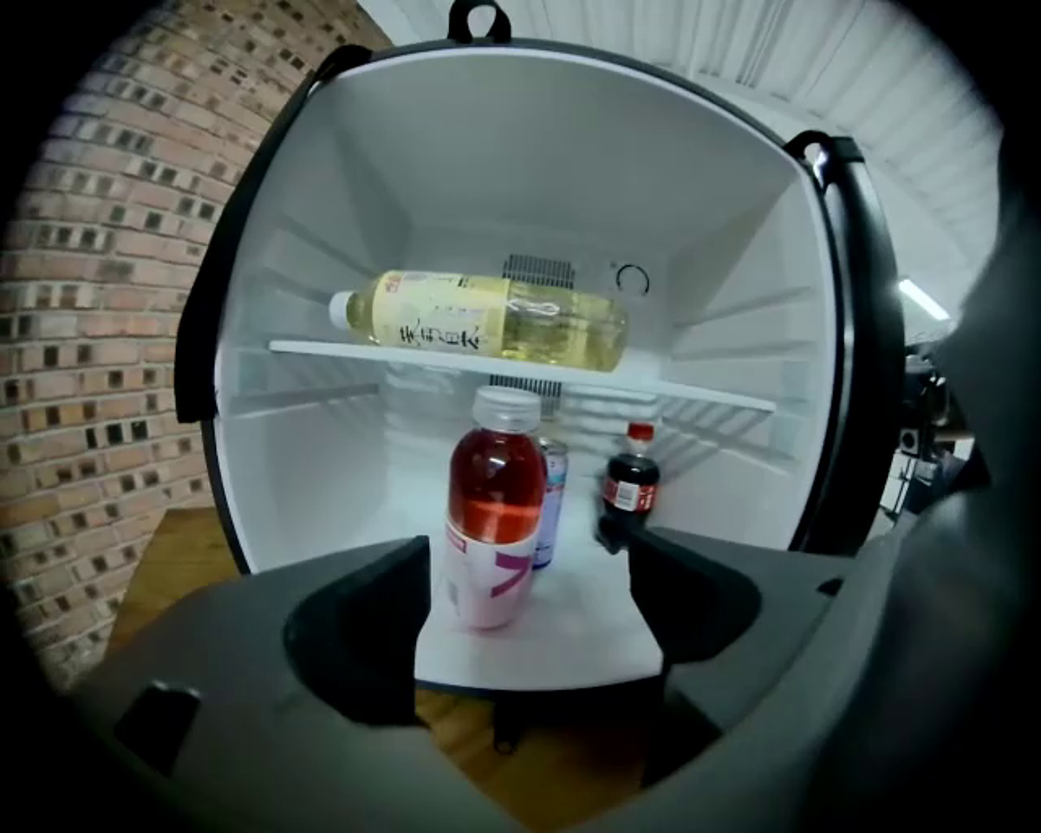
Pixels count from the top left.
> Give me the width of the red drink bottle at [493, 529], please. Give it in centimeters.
~5.9 cm
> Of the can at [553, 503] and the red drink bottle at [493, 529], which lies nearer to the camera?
the red drink bottle
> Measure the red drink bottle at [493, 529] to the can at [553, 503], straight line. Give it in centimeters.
~10.9 cm
